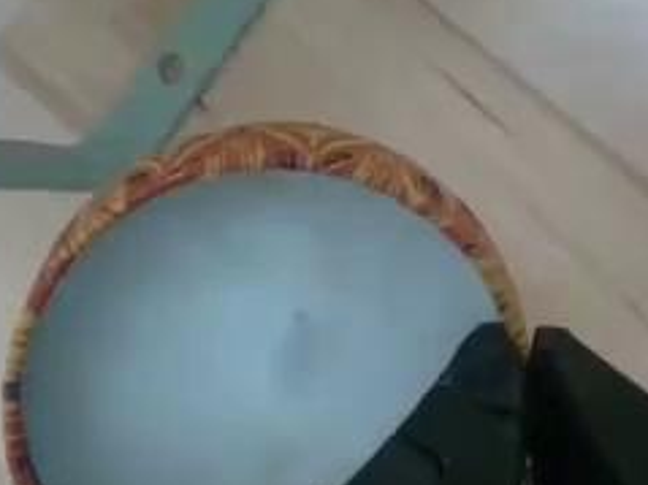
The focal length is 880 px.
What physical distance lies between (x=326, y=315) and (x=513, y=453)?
0.036 metres

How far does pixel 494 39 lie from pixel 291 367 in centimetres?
9.5

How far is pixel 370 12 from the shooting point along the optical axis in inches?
7.12

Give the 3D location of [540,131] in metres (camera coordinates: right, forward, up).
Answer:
(0.043, 0.170, 0.022)

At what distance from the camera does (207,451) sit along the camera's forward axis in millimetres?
107

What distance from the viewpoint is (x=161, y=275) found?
0.344 feet

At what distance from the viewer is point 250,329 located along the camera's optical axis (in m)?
0.105

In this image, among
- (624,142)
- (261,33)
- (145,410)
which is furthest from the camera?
(261,33)

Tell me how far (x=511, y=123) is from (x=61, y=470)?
4.16 inches

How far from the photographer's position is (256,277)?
103mm

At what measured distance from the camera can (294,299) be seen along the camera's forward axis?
0.103m

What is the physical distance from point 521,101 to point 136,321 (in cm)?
9.6

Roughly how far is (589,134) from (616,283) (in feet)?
0.097

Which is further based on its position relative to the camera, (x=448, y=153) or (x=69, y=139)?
(x=69, y=139)

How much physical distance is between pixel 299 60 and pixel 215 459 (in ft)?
0.339

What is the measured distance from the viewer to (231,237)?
103 mm

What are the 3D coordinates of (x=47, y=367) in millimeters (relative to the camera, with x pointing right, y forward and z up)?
(-31, 107, -14)

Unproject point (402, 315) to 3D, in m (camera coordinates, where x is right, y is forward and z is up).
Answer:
(0.009, 0.102, -0.008)

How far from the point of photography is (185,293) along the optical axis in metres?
0.105

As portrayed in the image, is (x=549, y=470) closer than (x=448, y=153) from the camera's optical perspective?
Yes

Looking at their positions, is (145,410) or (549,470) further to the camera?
(145,410)

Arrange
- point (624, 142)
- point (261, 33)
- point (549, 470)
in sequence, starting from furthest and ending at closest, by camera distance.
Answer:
1. point (261, 33)
2. point (624, 142)
3. point (549, 470)

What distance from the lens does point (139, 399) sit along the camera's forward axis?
10.7cm
